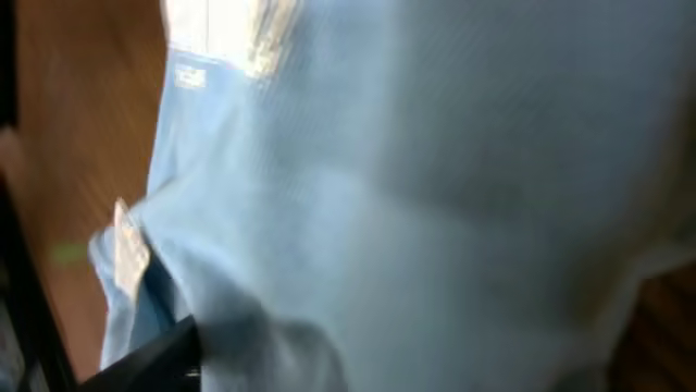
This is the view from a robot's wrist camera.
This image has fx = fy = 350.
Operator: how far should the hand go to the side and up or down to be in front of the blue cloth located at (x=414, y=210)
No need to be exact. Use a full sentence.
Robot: Along its own axes, the gripper should go toward the blue cloth by 1 inch to the right and 1 inch up.
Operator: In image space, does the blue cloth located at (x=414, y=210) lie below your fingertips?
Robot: No.
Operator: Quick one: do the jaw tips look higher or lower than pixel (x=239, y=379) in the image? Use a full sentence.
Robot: In the image, the jaw tips appear higher than pixel (x=239, y=379).
